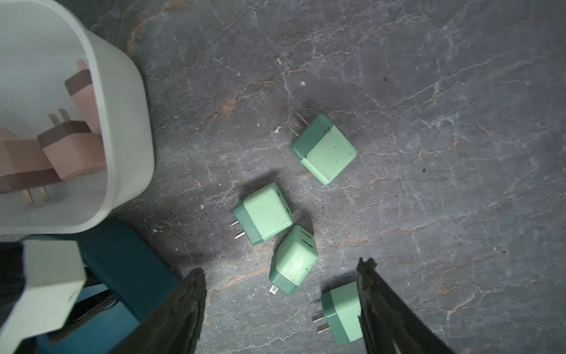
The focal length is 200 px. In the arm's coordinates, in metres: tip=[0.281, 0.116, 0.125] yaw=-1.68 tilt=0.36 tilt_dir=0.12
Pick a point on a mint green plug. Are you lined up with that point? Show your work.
Mint green plug: pixel (295, 257)
Going straight down, the gripper lands at: (288, 219)
Gap right in the image ~ 0.007 m
Gap up in the image ~ -0.027 m
Image right, in the arm's axes = (cos(yaw), sin(yaw)) = (cos(-1.68), sin(-1.68)) = (-0.109, -0.994)
Image up, in the arm's axes = (-sin(yaw), cos(yaw)) = (0.994, -0.109)
Move = gap right * image right + gap up * image up = 0.007 * (-0.109, -0.994) + (-0.027) * (0.994, -0.109) = (-0.028, -0.004) m
New position = tip + move = (0.281, 0.116) + (-0.028, -0.004) = (0.253, 0.112) m
Length of the move = sqrt((-0.028)**2 + (-0.004)**2) = 0.028 m
Lined up (within 0.02 m)? 0.028 >= 0.02, so no
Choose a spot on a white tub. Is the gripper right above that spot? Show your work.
White tub: pixel (46, 39)
Going straight down, the gripper lands at: (288, 219)
Gap right in the image ~ -0.241 m
Gap up in the image ~ 0.158 m
Image right, in the arm's axes = (cos(yaw), sin(yaw)) = (cos(-1.68), sin(-1.68)) = (-0.109, -0.994)
Image up, in the arm's axes = (-sin(yaw), cos(yaw)) = (0.994, -0.109)
Move = gap right * image right + gap up * image up = -0.241 * (-0.109, -0.994) + 0.158 * (0.994, -0.109) = (0.183, 0.222) m
New position = tip + move = (0.281, 0.116) + (0.183, 0.222) = (0.464, 0.338) m
Length of the move = sqrt(0.183**2 + 0.222**2) = 0.288 m
Lined up (within 0.02 m)? 0.288 >= 0.02, so no
